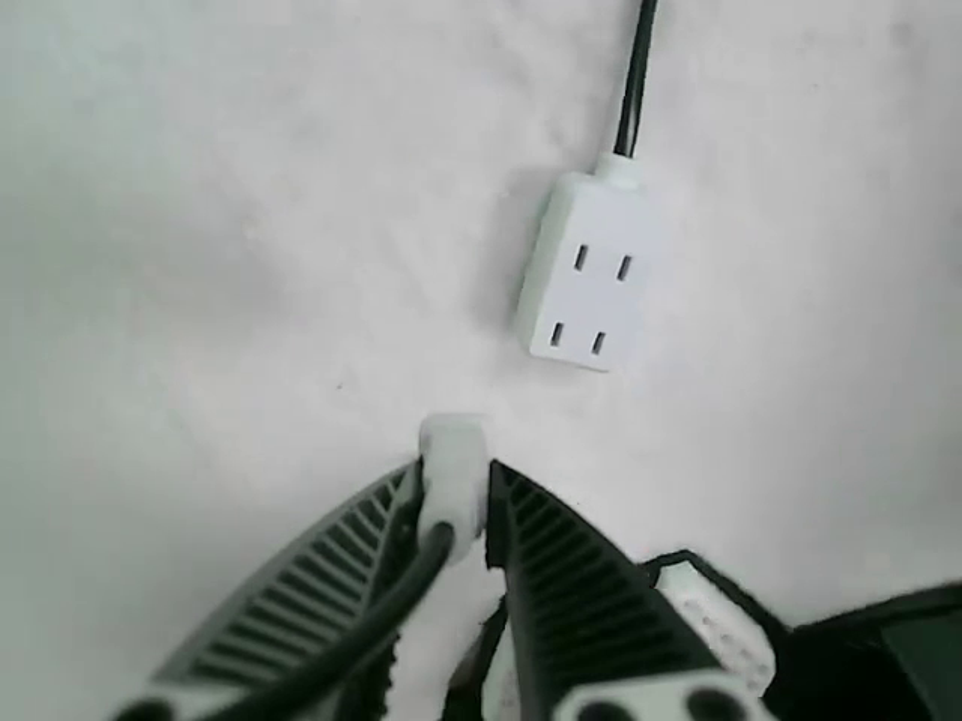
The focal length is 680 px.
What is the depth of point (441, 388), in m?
0.215
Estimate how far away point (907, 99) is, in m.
0.181
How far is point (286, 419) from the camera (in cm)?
22.0
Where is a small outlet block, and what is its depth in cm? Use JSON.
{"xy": [588, 287], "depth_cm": 18.2}
